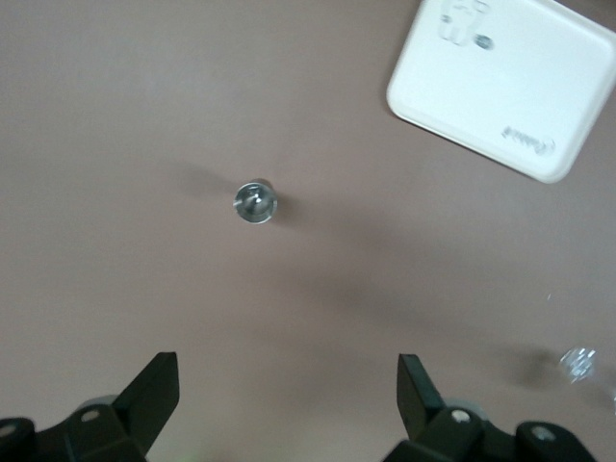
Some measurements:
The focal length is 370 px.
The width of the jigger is 4.9 cm.
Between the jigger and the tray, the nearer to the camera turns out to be the jigger.
